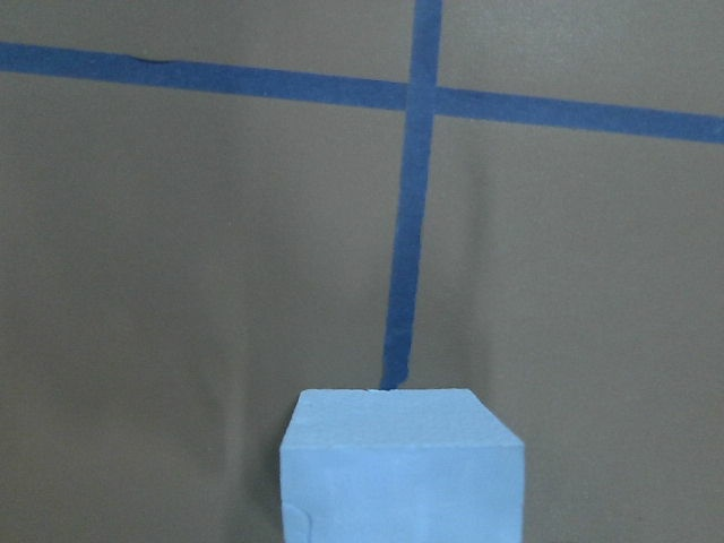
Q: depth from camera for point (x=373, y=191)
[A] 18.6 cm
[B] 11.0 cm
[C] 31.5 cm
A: A
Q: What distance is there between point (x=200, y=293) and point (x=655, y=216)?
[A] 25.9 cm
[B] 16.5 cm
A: B
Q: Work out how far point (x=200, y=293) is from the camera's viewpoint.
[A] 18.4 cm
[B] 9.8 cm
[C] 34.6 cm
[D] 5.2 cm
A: A
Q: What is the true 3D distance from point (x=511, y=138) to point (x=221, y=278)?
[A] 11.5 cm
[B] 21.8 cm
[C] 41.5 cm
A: A
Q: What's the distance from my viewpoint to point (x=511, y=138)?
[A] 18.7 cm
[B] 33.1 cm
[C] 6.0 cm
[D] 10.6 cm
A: A
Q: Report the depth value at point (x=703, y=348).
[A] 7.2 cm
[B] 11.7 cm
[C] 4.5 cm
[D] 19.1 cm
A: D
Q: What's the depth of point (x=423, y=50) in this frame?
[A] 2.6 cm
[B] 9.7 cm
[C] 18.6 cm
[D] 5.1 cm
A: C
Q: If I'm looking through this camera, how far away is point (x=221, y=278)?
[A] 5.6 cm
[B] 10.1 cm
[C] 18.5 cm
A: C
